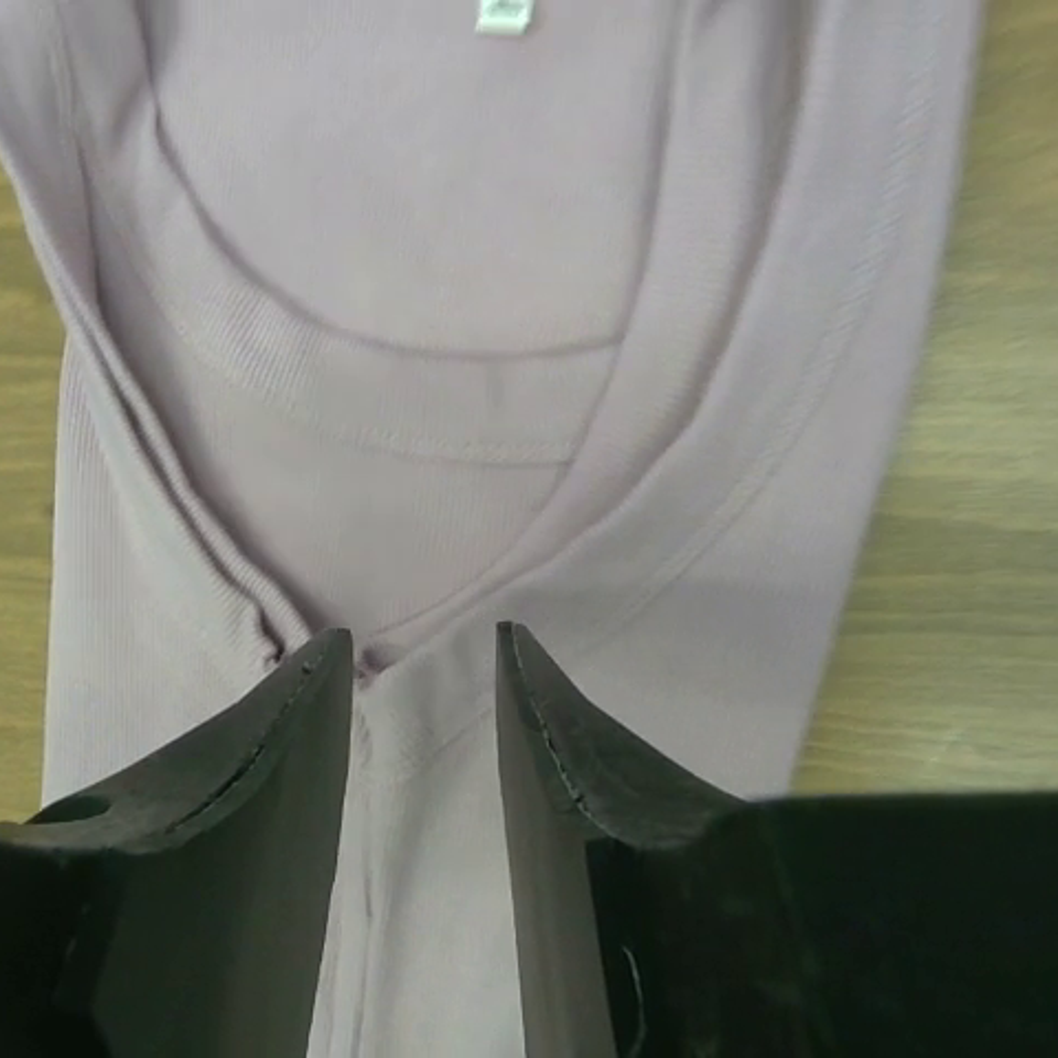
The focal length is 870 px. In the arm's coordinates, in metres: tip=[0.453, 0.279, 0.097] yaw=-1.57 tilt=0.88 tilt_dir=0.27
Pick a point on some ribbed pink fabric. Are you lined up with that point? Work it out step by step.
Ribbed pink fabric: pixel (470, 331)
Where the gripper would land, going straight down: (504, 608)
Error right in the picture: about -0.009 m
Error up in the picture: about 0.065 m
Picture right, in the arm's axes = (cos(yaw), sin(yaw)) = (cos(-1.57), sin(-1.57)) = (0.001, -1.000)
Picture up, in the arm's axes = (-sin(yaw), cos(yaw)) = (1.000, 0.001)
Move = error right * picture right + error up * picture up = -0.009 * (0.001, -1.000) + 0.065 * (1.000, 0.001) = (0.065, 0.009) m
Target = tip + move = (0.453, 0.279) + (0.065, 0.009) = (0.518, 0.288) m
Distance to move = sqrt(0.065^2 + 0.009^2) = 0.066 m
Lined up (within 0.02 m)? 0.066 >= 0.02, so no
